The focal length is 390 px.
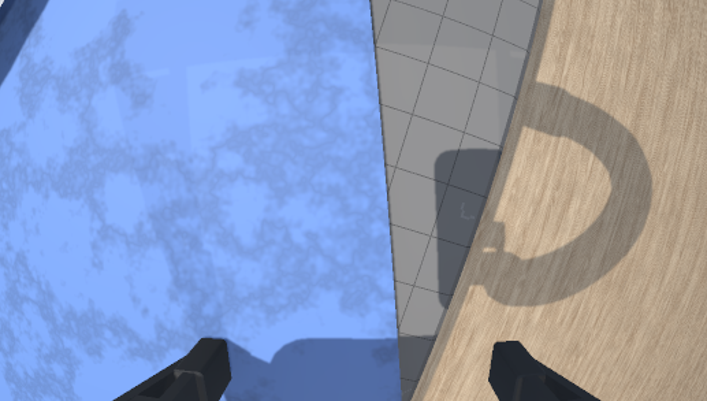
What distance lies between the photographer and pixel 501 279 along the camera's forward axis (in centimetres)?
97.6

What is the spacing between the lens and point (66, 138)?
0.098m

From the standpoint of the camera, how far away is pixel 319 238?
0.101 meters

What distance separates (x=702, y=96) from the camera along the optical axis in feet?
2.993

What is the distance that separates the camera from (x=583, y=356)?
100.6 cm

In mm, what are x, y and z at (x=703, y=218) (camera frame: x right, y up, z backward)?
(1176, -21, -957)

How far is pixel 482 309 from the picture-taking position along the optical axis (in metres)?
0.985

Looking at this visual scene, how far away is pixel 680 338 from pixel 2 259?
1.649m

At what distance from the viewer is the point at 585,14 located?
894 mm

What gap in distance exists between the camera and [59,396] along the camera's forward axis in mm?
108

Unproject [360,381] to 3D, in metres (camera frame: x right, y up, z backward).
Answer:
(0.002, -0.052, -0.106)

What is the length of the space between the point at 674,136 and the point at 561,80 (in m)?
0.455

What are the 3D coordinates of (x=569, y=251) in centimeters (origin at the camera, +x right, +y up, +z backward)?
(59.6, -12.9, -96.8)

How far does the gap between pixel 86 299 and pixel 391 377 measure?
9.9 cm

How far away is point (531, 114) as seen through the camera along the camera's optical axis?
0.929 meters
